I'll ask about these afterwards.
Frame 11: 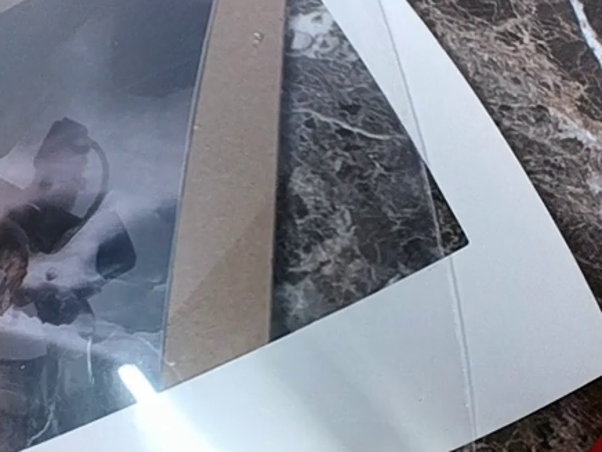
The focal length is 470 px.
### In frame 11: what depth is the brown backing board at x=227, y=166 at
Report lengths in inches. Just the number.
6.3

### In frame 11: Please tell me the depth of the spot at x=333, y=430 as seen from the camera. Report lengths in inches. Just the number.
5.1

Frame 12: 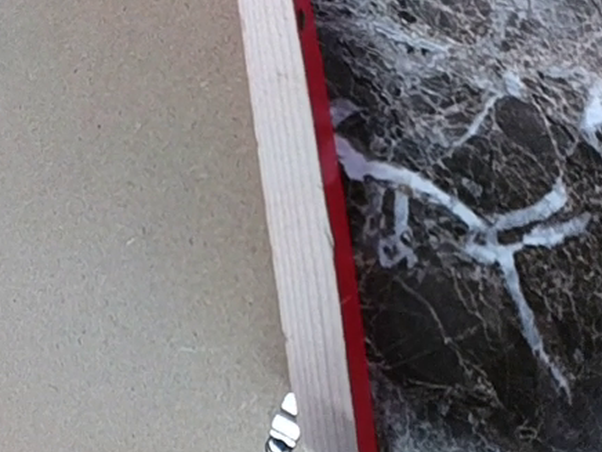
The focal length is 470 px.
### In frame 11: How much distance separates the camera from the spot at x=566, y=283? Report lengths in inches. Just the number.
4.6

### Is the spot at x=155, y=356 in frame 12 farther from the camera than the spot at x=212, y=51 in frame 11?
No.

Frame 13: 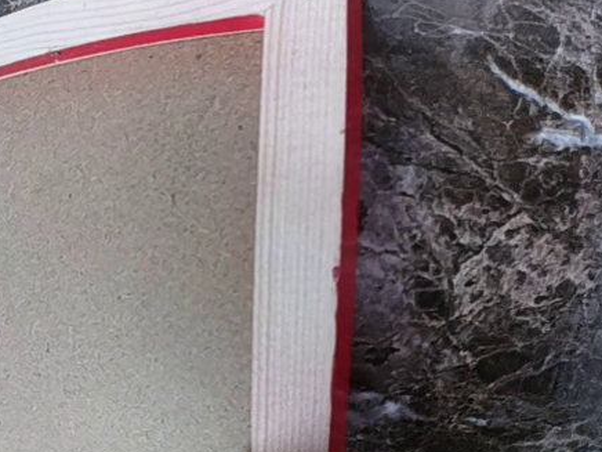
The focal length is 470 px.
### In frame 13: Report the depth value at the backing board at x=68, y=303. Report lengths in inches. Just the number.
4.6

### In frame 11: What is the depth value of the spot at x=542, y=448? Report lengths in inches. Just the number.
4.4

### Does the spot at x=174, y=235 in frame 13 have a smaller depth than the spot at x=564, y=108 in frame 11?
Yes.

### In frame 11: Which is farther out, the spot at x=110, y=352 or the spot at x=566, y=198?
spot at x=110, y=352

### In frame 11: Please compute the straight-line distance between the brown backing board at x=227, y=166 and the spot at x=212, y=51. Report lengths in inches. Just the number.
2.0

